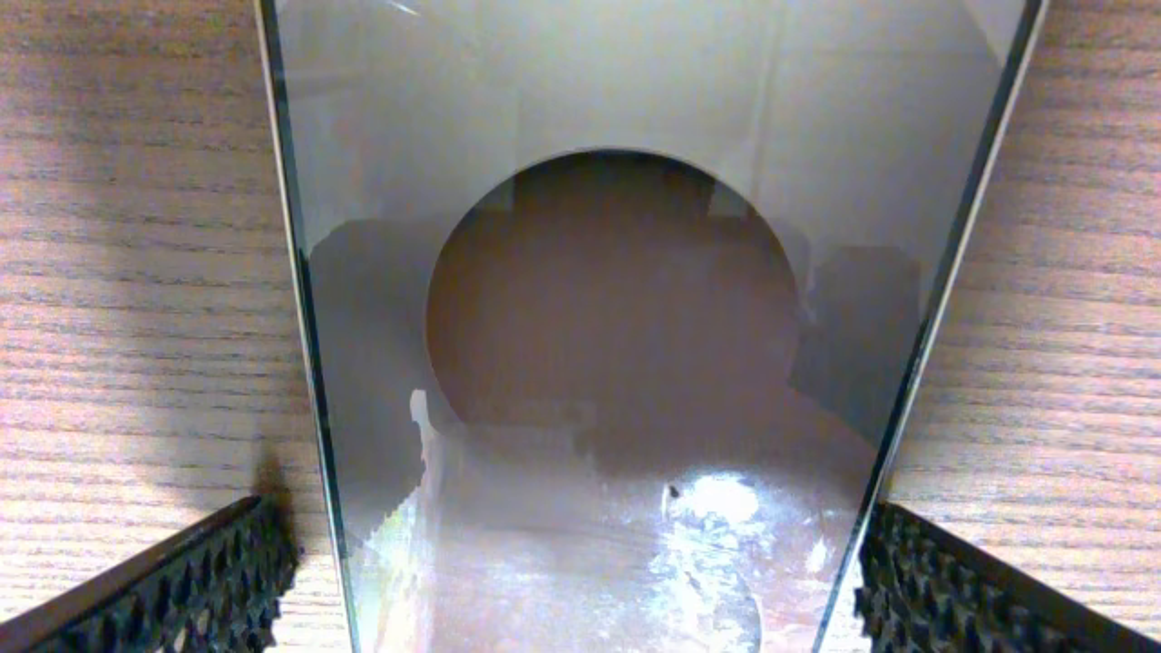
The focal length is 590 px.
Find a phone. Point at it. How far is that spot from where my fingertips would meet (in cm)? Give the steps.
Where the fingertips would meet: at (579, 535), depth ~ 9.5 cm
Phone: at (630, 198), depth ~ 7.0 cm
Ahead = object depth - fingertip depth = 7.0 - 9.5 = -2.5 cm
Right of the fingertips ~ 0.6 cm
Down from the fingertips ~ -4.9 cm
Total distance = sqrt(ahead**2 + right**2 + down**2) = sqrt((-2.5)**2 + 0.6**2 + (-4.9)**2) = 5.5 cm
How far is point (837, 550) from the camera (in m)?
0.094
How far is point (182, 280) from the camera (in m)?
0.079
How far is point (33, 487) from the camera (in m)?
0.093
